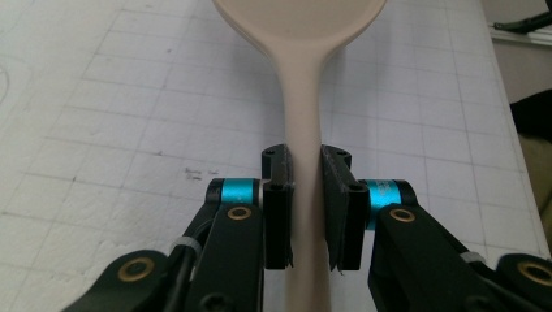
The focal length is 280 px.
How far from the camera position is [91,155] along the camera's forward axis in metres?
0.139

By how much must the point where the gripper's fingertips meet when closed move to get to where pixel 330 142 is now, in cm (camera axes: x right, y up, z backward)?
(1.8, 1.4, -3.2)

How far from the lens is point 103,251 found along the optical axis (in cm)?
12.0

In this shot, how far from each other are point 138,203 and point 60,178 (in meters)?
0.041

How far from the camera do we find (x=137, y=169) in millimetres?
136

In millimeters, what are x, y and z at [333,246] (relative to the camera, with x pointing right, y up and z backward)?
(16, -25, -79)

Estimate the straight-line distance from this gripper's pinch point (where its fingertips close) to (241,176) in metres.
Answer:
0.034

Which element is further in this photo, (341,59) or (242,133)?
(341,59)

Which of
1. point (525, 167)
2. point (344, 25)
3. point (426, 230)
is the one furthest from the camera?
point (525, 167)

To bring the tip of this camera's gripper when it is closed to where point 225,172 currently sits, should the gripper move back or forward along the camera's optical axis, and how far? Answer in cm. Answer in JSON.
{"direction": "forward", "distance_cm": 2.3}

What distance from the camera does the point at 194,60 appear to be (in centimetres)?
16.7

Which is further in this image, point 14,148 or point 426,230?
point 14,148

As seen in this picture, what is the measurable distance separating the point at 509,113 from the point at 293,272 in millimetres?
154

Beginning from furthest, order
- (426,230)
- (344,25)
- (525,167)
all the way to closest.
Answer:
(525,167) > (344,25) > (426,230)

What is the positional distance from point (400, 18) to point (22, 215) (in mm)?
237

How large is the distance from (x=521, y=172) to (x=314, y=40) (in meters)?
0.123

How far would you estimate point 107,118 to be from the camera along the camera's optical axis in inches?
5.83

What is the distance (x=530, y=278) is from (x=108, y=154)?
0.159 metres

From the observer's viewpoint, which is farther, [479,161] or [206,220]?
[479,161]

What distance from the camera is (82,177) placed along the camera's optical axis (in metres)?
0.134

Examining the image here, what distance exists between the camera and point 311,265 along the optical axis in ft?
0.284

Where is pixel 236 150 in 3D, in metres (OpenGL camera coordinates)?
(-0.020, 0.003, -0.142)

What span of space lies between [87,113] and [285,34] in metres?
0.113

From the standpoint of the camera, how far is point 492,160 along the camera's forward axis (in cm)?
14.3

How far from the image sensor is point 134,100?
0.504 ft

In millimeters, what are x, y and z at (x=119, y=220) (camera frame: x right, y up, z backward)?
(-70, -29, -126)

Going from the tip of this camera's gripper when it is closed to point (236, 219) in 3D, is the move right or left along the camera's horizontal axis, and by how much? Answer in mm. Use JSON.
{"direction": "left", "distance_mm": 19}
